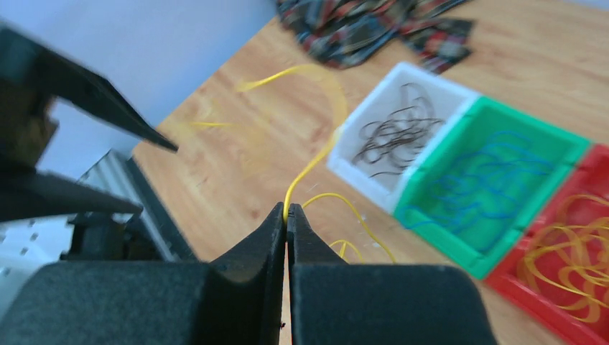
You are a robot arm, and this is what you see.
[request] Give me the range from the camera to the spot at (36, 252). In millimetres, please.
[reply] Looks like 365 millimetres.
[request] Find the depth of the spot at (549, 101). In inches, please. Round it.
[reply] The spot at (549, 101) sits about 17 inches away.
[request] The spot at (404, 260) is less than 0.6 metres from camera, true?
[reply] yes
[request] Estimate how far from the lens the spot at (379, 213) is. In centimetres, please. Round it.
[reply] Somewhere near 44 centimetres.
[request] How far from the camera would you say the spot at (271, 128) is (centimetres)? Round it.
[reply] Roughly 57 centimetres.
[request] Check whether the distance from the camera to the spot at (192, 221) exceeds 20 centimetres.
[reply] yes
